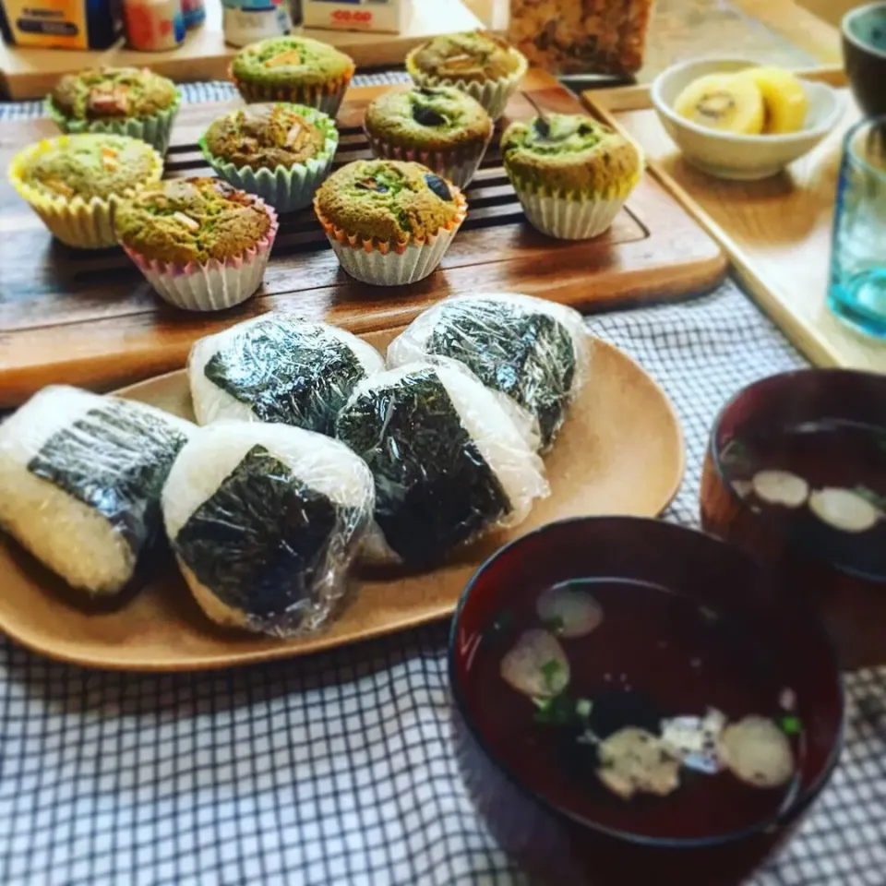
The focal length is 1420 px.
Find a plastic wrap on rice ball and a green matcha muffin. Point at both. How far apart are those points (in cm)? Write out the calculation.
Plastic wrap on rice ball: at (266, 523), depth ≈ 48.9 cm
Green matcha muffin: at (197, 241), depth ≈ 62.7 cm
Offset in the image plane ≈ 12.6 cm
Depth offset = 62.7 - 48.9 = 13.8 cm
Distance = sqrt(offset in the image plane^2 + depth offset^2) = sqrt(12.6^2 + 13.8^2) = 18.7 cm
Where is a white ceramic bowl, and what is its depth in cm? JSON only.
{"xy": [739, 147], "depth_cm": 69.4}
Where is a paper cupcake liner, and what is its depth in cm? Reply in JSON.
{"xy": [209, 276], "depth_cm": 62.2}
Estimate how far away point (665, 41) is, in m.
0.864
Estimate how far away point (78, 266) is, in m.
0.670
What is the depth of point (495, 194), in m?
0.725
